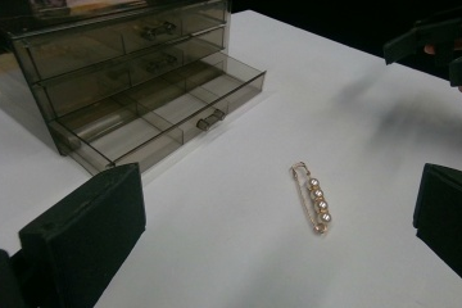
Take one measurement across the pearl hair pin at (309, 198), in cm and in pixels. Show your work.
Physical size ≈ 1.9 cm
Edge pixels: (302, 201), (322, 193)
Size in the image = sqrt((322 - 302)^2 + (201 - 193)^2) = 22 px
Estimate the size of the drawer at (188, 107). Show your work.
Physical size ≈ 22.6 cm
Edge pixels: (71, 156), (263, 77)
Size in the image = sqrt((263 - 71)^2 + (156 - 77)^2) = 208 px
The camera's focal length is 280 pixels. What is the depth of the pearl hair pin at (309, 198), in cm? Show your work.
Distance from the camera = focal length * physical size / size in the image = 280 * 1.9 / 22 = 24.2 cm
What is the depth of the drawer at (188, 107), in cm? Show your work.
Distance from the camera = focal length * physical size / size in the image = 280 * 22.6 / 208 = 30.4 cm
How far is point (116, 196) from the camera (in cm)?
7.1
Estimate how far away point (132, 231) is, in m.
0.080
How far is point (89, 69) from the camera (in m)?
0.228
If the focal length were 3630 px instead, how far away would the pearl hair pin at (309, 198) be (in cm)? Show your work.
Distance from the camera = focal length * physical size / size in the image = 3630 * 1.9 / 22 = 313.5 cm
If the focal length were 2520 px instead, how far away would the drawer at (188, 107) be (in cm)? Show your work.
Distance from the camera = focal length * physical size / size in the image = 2520 * 22.6 / 208 = 273.8 cm
